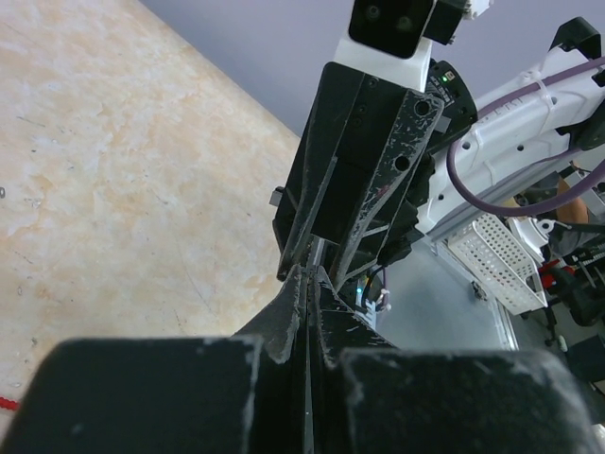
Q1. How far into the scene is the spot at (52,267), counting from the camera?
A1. 31.1 centimetres

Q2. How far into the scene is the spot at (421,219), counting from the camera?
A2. 46.3 centimetres

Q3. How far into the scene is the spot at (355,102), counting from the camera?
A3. 19.5 centimetres

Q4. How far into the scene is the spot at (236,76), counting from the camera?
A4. 71.8 centimetres

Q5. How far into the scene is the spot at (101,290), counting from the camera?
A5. 32.7 centimetres

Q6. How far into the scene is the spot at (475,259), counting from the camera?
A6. 89.6 centimetres

